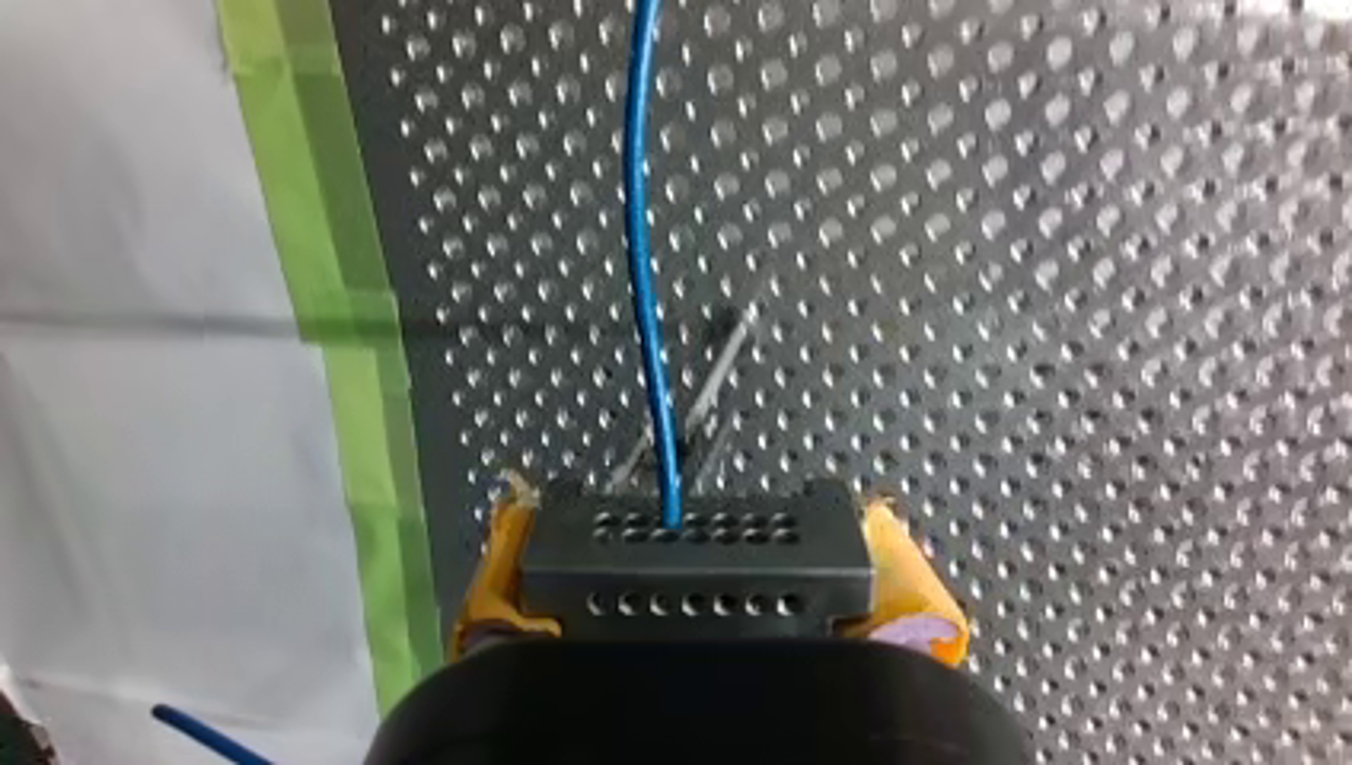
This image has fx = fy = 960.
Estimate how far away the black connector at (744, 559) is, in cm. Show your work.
Physical size ≈ 4.1 cm
Opposite edges: (523, 566), (864, 556)
Size in the image = √((864 - 523)² + (566 - 556)²) = 341 px
Depth = focal length · physical size / size in the image = 960 · 4.1 / 341 = 11.5 cm
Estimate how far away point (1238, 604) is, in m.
0.398
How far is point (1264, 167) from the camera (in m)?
0.333
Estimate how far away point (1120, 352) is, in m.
0.369
